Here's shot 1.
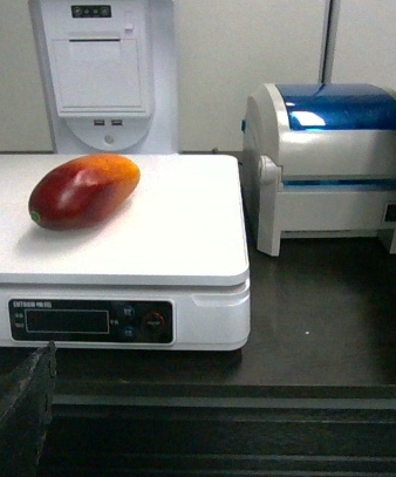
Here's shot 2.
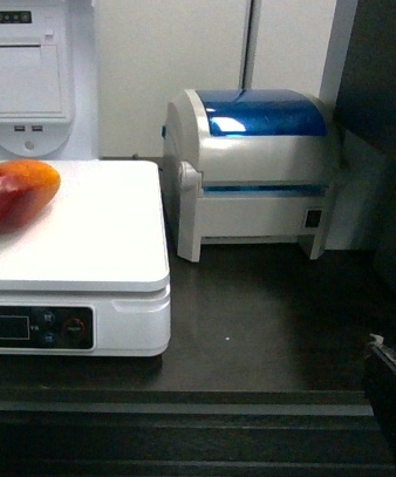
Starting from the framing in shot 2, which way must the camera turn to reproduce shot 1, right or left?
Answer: left
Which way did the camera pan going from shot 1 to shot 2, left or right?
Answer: right
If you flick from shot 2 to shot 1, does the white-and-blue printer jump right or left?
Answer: right
